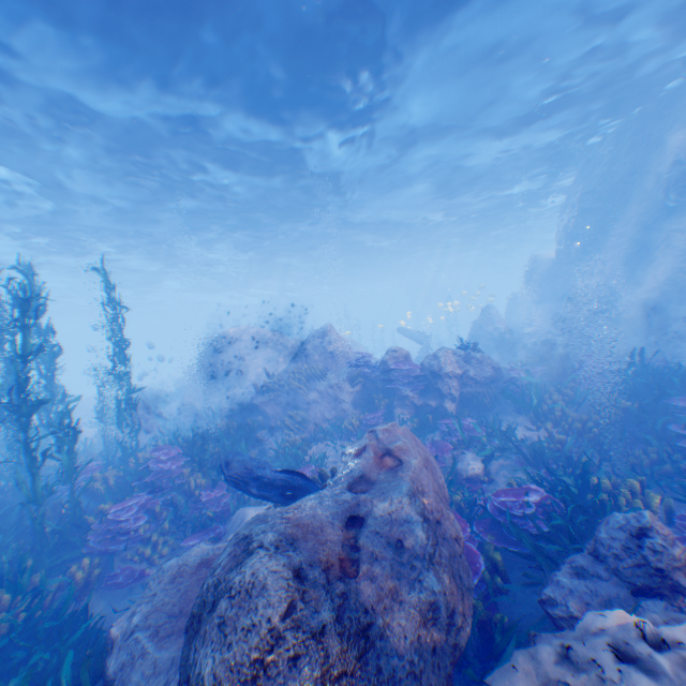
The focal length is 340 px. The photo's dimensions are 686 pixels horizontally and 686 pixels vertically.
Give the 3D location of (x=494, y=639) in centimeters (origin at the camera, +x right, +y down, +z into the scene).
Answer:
(204, 398, 461)

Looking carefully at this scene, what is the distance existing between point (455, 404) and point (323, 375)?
498cm

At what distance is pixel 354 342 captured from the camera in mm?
24281

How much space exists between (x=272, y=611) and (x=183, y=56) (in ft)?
44.0

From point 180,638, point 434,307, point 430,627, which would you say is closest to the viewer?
point 430,627

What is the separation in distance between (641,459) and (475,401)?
4516 mm

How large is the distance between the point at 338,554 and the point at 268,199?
20.3m

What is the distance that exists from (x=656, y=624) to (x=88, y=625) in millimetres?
7879

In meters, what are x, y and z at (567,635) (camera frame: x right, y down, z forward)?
(1.61, 2.09, 2.46)

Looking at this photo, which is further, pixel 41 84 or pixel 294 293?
pixel 294 293

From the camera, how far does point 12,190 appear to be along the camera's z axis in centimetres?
1609

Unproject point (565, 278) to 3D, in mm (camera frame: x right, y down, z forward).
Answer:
(14357, -4186, 22141)

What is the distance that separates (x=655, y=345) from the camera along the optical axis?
16.2 m

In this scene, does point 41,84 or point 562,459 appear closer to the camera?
point 562,459

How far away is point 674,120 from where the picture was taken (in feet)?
47.9

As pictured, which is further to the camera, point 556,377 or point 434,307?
point 434,307

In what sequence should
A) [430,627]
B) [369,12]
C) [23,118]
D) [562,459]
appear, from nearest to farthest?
[430,627] → [562,459] → [369,12] → [23,118]

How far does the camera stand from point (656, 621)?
7.84ft

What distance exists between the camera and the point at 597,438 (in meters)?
8.38

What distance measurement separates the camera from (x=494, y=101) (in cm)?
1372

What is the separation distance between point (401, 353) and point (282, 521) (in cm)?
878

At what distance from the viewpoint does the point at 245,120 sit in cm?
1312

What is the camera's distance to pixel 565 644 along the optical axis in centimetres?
222
